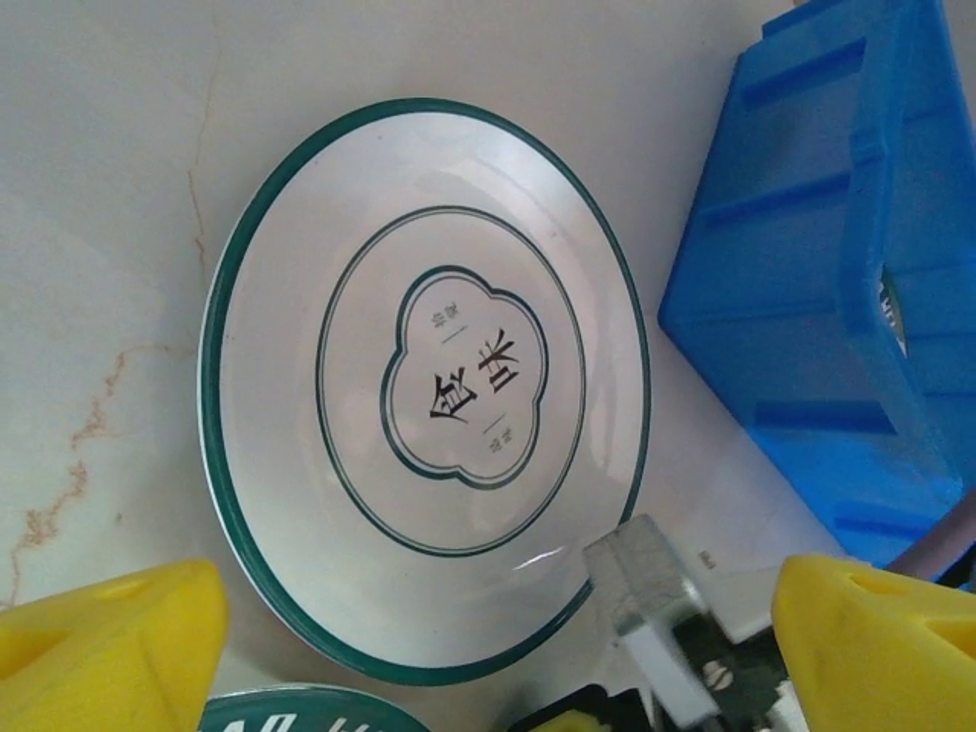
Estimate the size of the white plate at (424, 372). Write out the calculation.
True size ≈ 17.0 cm
Edge pixels: (424, 99), (424, 683)
Size in the image = 683 - 99 = 584 px
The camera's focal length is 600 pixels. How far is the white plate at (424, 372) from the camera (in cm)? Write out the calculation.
Depth = focal length · true size / size in the image = 600 · 17.0 / 584 = 17.5 cm
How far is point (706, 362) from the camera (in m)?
0.305
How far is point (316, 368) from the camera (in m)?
0.164
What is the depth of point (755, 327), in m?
0.259
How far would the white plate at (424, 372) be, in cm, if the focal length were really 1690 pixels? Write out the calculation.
Depth = focal length · true size / size in the image = 1690 · 17.0 / 584 = 49.2 cm
